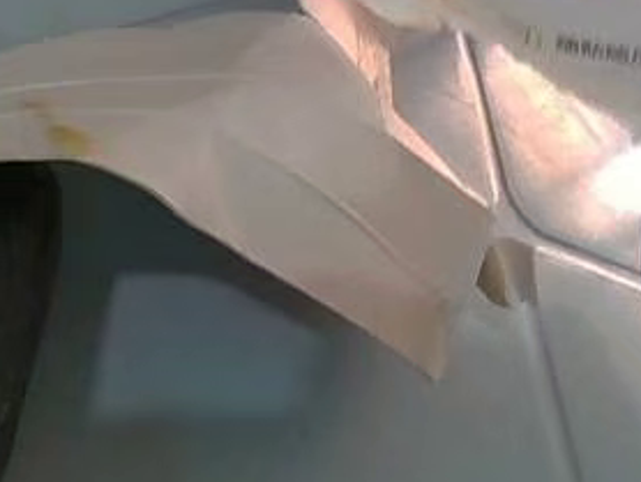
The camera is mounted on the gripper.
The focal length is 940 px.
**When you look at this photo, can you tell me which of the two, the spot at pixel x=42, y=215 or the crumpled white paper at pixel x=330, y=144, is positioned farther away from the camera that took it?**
crumpled white paper at pixel x=330, y=144

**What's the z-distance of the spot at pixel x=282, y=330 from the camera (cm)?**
12.1

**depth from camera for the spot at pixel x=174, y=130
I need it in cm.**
9.3

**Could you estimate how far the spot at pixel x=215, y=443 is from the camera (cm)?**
10.8

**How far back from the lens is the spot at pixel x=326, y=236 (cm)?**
10.1

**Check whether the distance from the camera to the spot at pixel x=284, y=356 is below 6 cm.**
no

